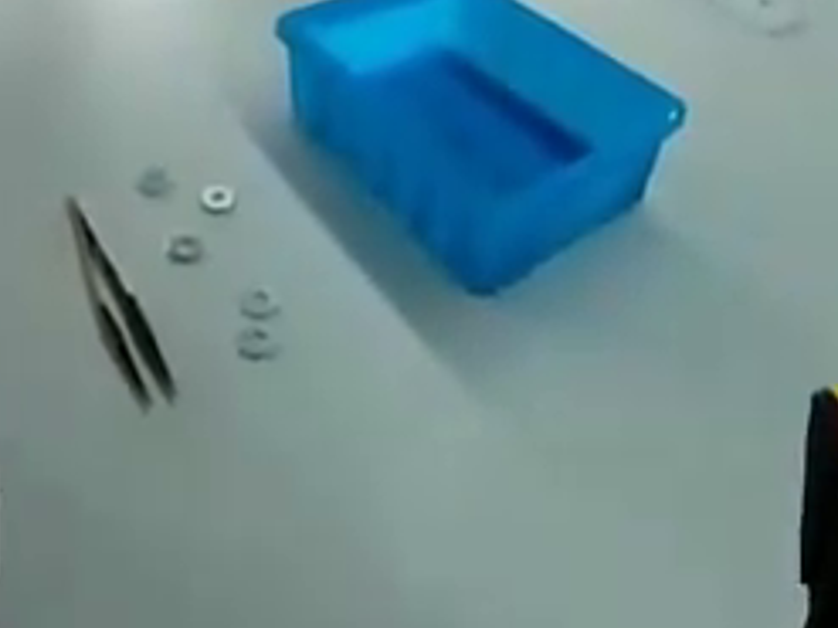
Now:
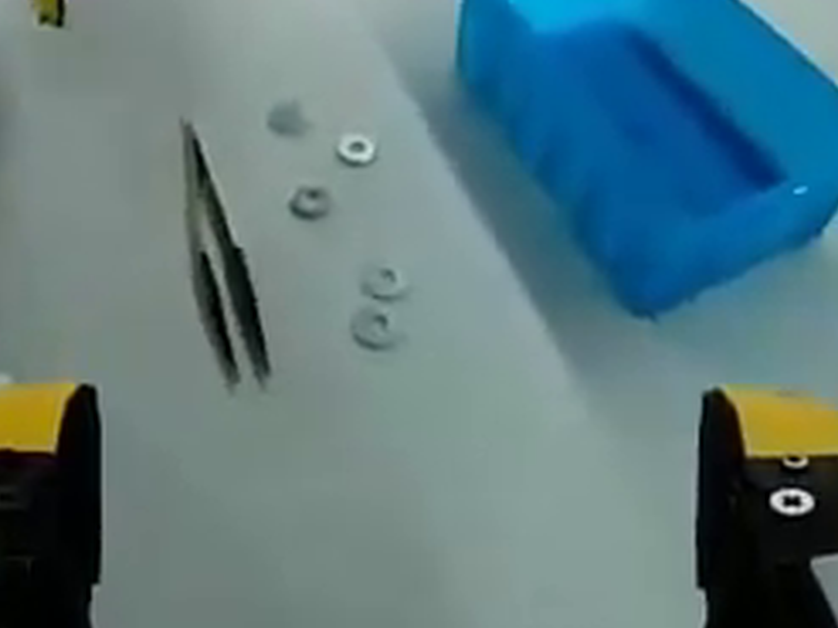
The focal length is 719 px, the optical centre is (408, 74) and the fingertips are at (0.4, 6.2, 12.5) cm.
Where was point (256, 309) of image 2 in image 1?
[155, 343]
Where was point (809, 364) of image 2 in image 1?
[647, 311]
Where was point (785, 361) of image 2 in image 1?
[619, 312]
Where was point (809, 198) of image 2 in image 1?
[618, 168]
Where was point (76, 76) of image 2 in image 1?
out of view
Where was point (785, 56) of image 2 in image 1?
[578, 50]
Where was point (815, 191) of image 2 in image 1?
[623, 161]
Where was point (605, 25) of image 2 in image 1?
[423, 54]
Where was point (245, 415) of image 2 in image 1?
[154, 432]
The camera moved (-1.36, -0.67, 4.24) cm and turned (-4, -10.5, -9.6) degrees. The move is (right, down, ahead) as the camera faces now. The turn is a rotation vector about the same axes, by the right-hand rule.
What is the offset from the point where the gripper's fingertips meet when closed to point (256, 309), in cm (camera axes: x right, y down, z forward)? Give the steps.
Match in image 1: (155, 343)
Lens distortion: too large to triangulate
Estimated depth: about 21.9 cm
Right of the camera: about -4.9 cm
Down from the camera: about 7.6 cm
Offset = (right, down, depth) - fingertips = (-4.9, 7.6, 21.9) - (0.4, 6.2, 12.5) = (-5.3, 1.4, 9.4) cm
Between the fingers? no
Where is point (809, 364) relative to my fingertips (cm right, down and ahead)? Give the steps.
Match in image 1: (647, 311)
Lens distortion: too large to triangulate
Estimated depth: about 21.1 cm
Right of the camera: about 14.2 cm
Down from the camera: about 10.3 cm
Offset = (right, down, depth) - fingertips = (14.2, 10.3, 21.1) - (0.4, 6.2, 12.5) = (13.8, 4.1, 8.6) cm
Between the fingers? no
